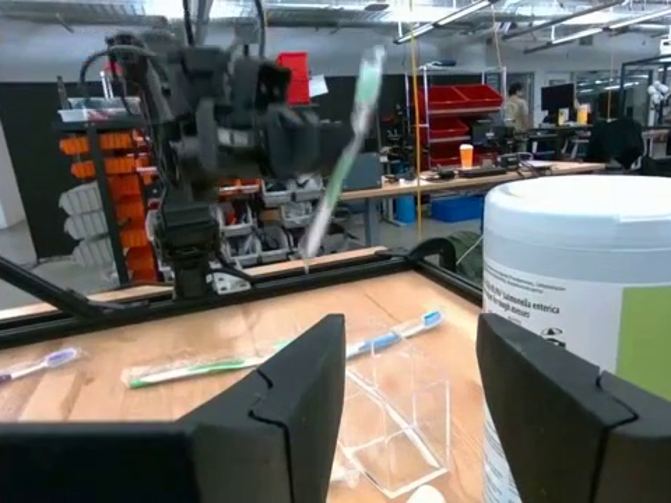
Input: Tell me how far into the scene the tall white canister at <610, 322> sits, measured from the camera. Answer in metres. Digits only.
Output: 0.179
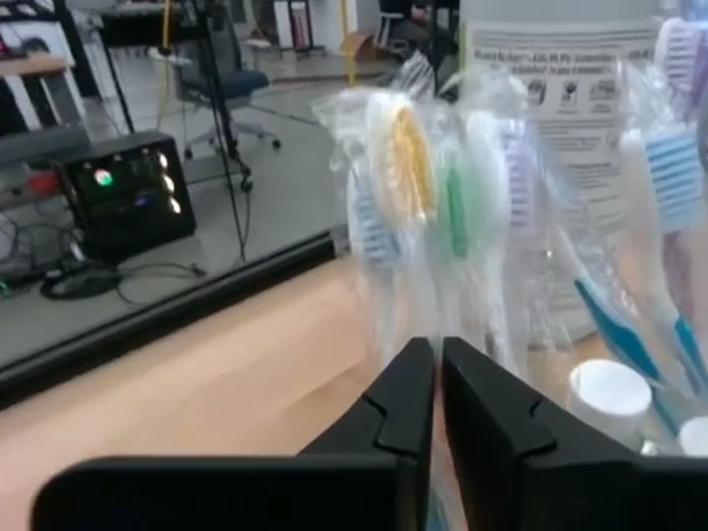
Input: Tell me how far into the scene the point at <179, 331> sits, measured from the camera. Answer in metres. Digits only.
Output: 0.331
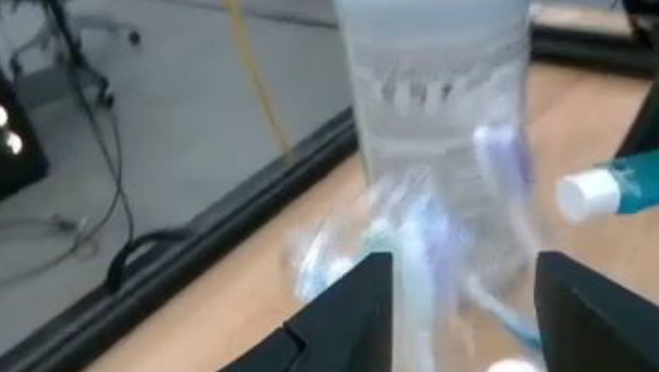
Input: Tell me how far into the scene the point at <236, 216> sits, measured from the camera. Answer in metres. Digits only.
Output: 0.466
